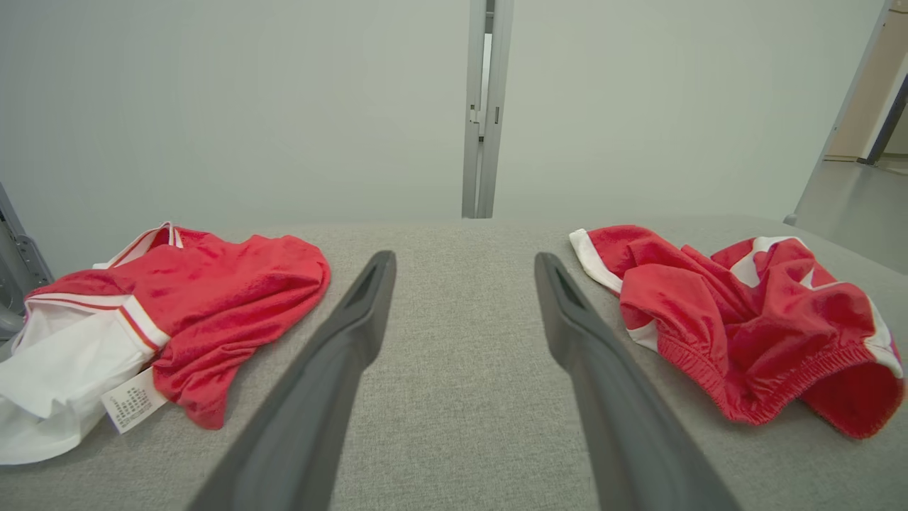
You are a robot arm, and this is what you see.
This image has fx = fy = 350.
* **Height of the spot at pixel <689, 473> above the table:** 17.1 centimetres
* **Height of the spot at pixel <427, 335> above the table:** 0.0 centimetres
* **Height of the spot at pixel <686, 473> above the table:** 17.1 centimetres
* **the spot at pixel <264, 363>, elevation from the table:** 0.0 centimetres
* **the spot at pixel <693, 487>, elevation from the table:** 17.1 centimetres
